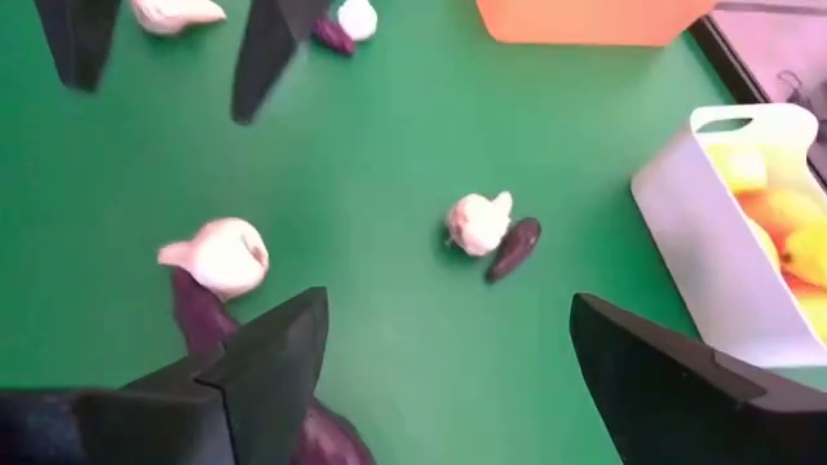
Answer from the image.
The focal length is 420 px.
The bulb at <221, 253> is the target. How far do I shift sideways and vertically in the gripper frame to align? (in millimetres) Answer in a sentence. The alignment correction needed for the bulb at <221, 253> in the gripper's own frame is 118mm to the left and 34mm down.
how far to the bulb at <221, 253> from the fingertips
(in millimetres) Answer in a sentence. Distance from the claw tips to the bulb at <221, 253> is estimated at 168mm.
